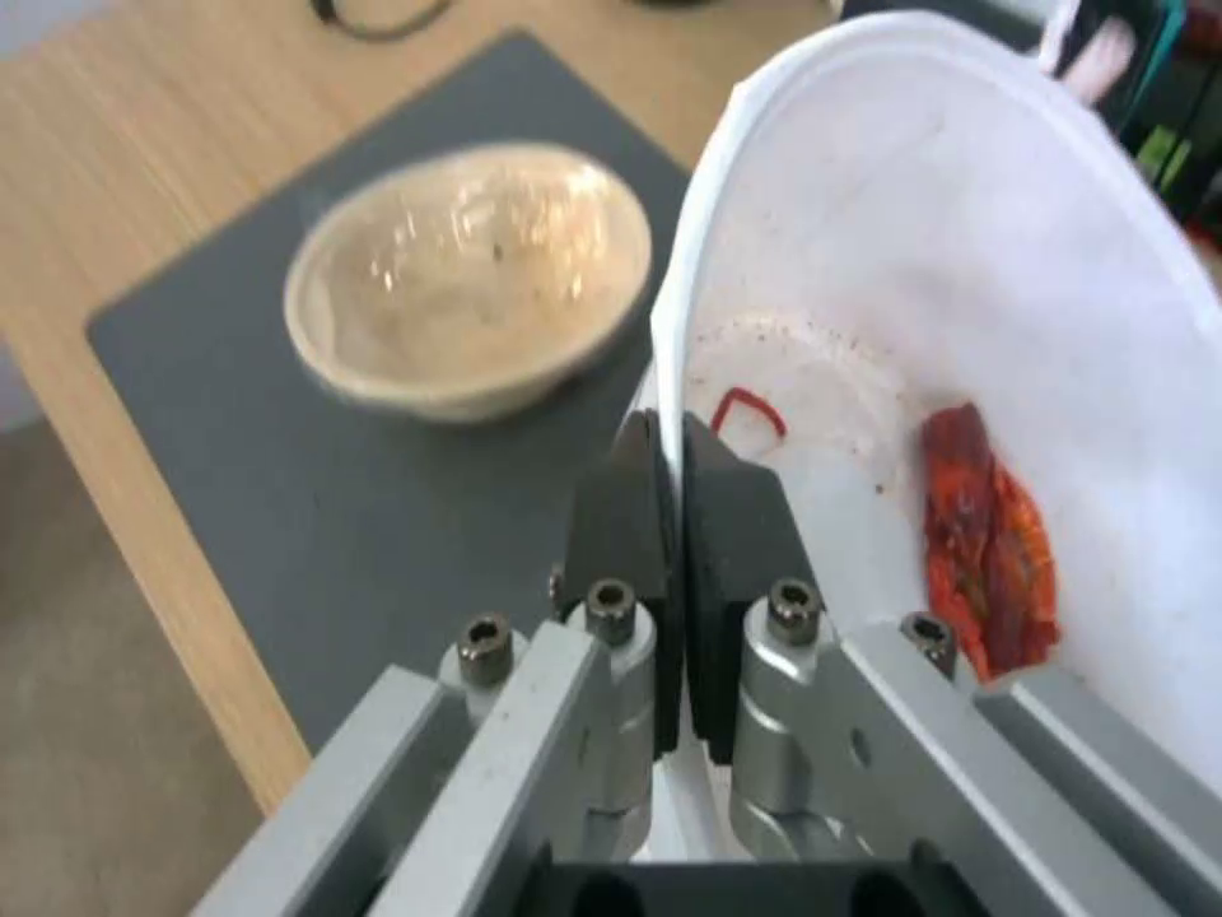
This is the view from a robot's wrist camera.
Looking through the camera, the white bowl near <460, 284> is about 41 centimeters away.
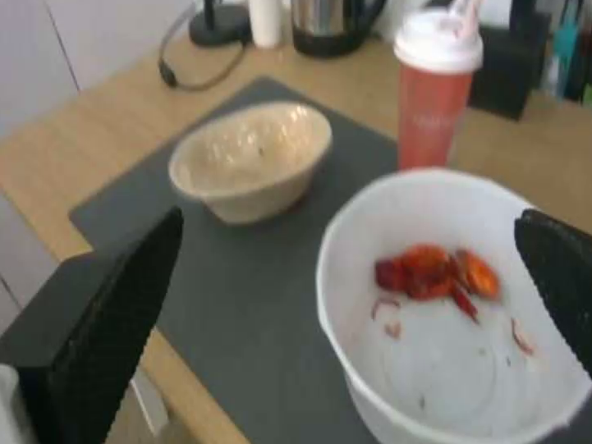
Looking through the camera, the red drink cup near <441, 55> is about 38 centimeters away.
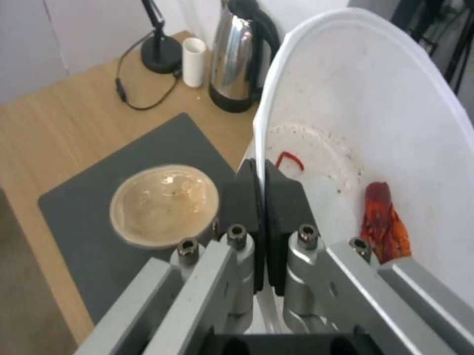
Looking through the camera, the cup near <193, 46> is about 74 centimeters away.
